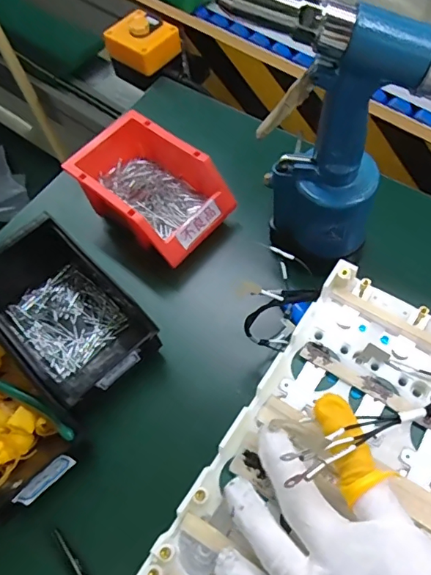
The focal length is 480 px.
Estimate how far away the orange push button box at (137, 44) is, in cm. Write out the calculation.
Opposite edges: (116, 75), (170, 23)
True size ≈ 10.7 cm
Apparent size = √((170 - 116)² + (75 - 23)²) = 75 px
Depth = focal length · true size / apparent size = 480 · 10.7 / 75 = 68.5 cm
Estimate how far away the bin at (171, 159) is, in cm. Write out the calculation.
Opposite edges: (99, 133), (203, 240)
True size ≈ 16.4 cm
Apparent size = √((203 - 99)² + (240 - 133)²) = 149 px
Depth = focal length · true size / apparent size = 480 · 16.4 / 149 = 52.8 cm
